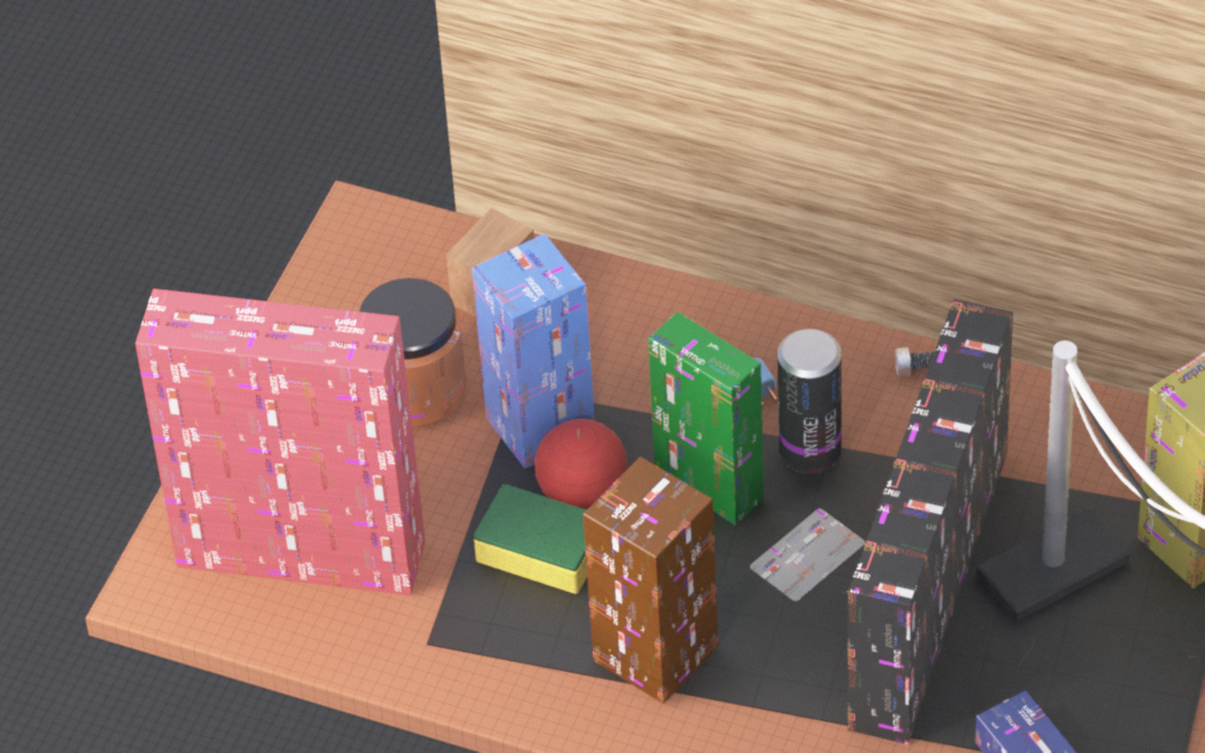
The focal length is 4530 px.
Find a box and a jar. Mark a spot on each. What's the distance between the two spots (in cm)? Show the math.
Box: pixel (283, 440), depth ≈ 363.4 cm
Jar: pixel (425, 344), depth ≈ 380.8 cm
Offset in the image plane ≈ 13.2 cm
Depth offset = 380.8 − 363.4 = 17.4 cm
Straight-line distance = √(offset in the image plane² + depth offset²) = √(13.2² + 17.4²) = 21.8 cm
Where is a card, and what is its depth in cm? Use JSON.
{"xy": [807, 554], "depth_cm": 377.3}
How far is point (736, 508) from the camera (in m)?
3.782
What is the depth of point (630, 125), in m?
4.266
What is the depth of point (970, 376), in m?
3.650
